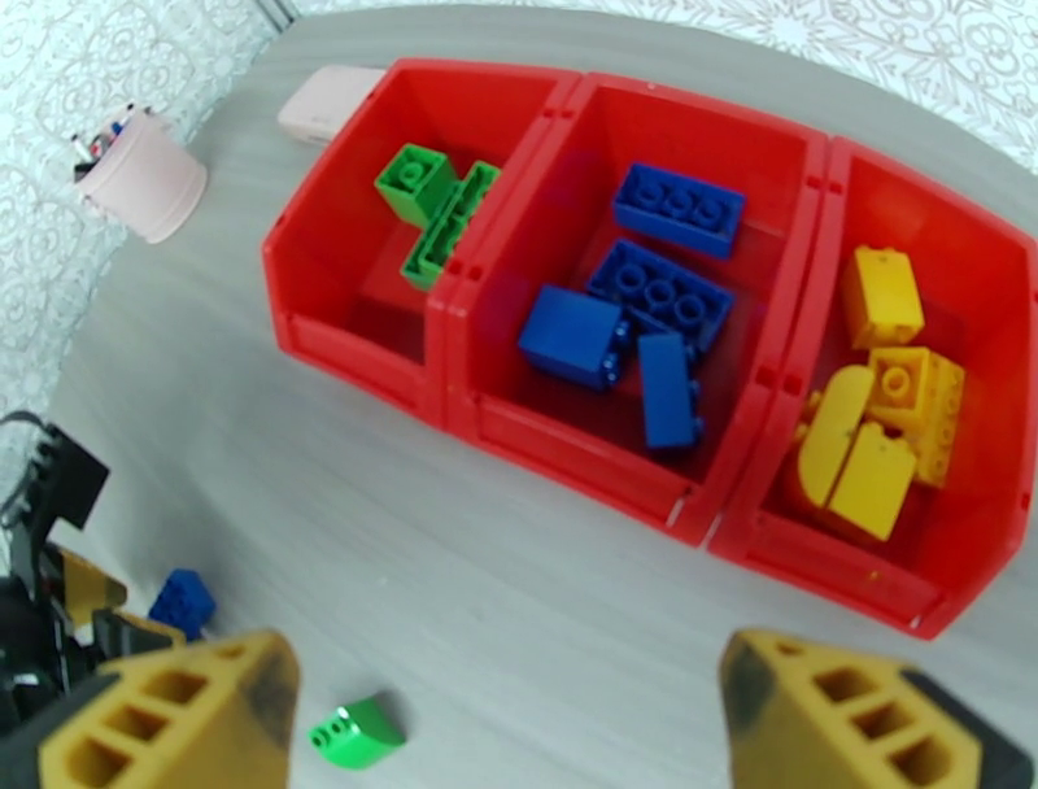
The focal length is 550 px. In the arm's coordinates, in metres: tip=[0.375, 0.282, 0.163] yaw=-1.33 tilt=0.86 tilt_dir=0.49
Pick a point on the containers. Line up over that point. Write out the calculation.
Containers: at (571, 449)
Going straight down, the gripper lands at: (614, 617)
Error right in the image ≈ -0.010 m
Error up in the image ≈ 0.068 m
Image right, in the arm's axes = (cos(yaw), sin(yaw)) = (cos(-1.33), sin(-1.33)) = (0.238, -0.971)
Image up, in the arm's axes = (-sin(yaw), cos(yaw)) = (0.971, 0.238)
Move = error right * image right + error up * image up = -0.010 * (0.238, -0.971) + 0.068 * (0.971, 0.238) = (0.064, 0.026) m
Goal = tip + move = (0.375, 0.282) + (0.064, 0.026) = (0.439, 0.308) m
Distance to move = sqrt(0.064^2 + 0.026^2) = 0.069 m
Lined up before the move (within 0.02 m)? 0.069 >= 0.02, so no
